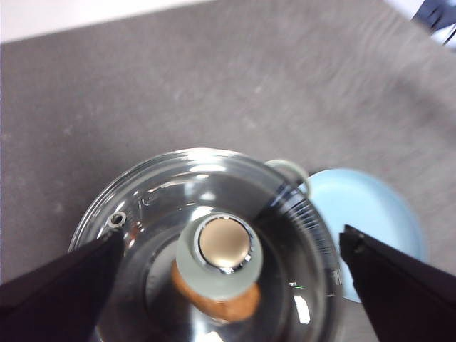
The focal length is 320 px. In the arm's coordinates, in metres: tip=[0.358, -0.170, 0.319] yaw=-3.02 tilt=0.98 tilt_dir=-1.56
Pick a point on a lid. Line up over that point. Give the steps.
Lid: at (230, 260)
Going straight down, the gripper lands at: (196, 336)
Offset right in the picture ≈ 0.015 m
Offset up in the picture ≈ 0.030 m
Picture right, in the arm's axes = (cos(yaw), sin(yaw)) = (cos(-3.02), sin(-3.02)) = (-0.993, -0.121)
Picture up, in the arm's axes = (-sin(yaw), cos(yaw)) = (0.121, -0.993)
Move = offset right × picture right + offset up × picture up = 0.015 × (-0.993, -0.121) + 0.030 × (0.121, -0.993) = (-0.011, -0.032) m
Target = tip + move = (0.358, -0.170) + (-0.011, -0.032) = (0.347, -0.202) m
Length of the move = √((-0.011)² + (-0.032)²) = 0.034 m
Lined up before moving (within 0.02 m)? 0.034 ≥ 0.02, so no
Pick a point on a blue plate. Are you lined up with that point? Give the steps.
Blue plate: at (347, 196)
Going straight down, the gripper lands at: (196, 336)
Offset right in the picture ≈ 0.227 m
Offset up in the picture ≈ 0.207 m
Picture right, in the arm's axes = (cos(yaw), sin(yaw)) = (cos(-3.02), sin(-3.02)) = (-0.993, -0.121)
Picture up, in the arm's axes = (-sin(yaw), cos(yaw)) = (0.121, -0.993)
Move = offset right × picture right + offset up × picture up = 0.227 × (-0.993, -0.121) + 0.207 × (0.121, -0.993) = (-0.200, -0.233) m
Target = tip + move = (0.358, -0.170) + (-0.200, -0.233) = (0.158, -0.403) m
Length of the move = √((-0.200)² + (-0.233)²) = 0.307 m
Lined up (within 0.02 m)? 0.307 ≥ 0.02, so no
